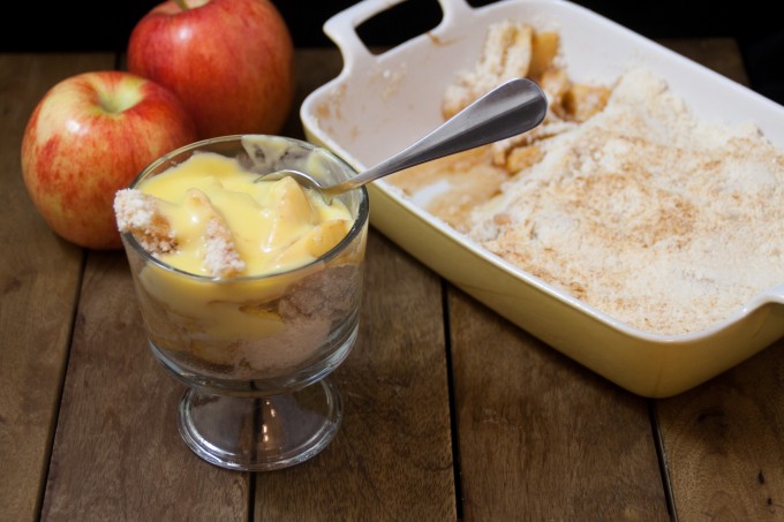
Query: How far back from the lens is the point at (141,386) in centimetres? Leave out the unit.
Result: 62.1
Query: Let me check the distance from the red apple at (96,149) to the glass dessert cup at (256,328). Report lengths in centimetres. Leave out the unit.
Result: 16.0
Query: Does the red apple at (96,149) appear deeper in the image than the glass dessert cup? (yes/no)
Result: Yes.
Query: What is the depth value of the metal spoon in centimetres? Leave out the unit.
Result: 57.6
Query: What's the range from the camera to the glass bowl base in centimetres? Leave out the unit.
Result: 60.5
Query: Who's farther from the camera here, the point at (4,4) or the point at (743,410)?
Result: point at (4,4)
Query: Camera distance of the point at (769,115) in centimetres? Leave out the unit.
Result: 69.9
